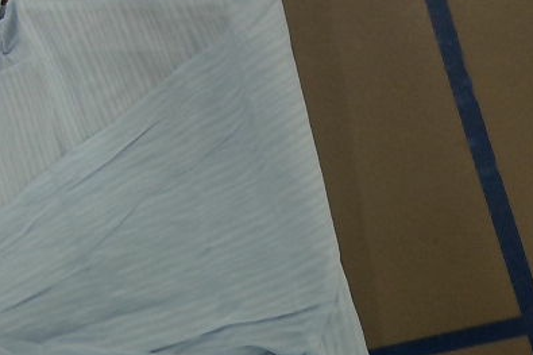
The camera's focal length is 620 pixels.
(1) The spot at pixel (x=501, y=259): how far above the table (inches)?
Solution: 0.0 inches
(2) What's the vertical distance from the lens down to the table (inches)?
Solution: 13.5 inches
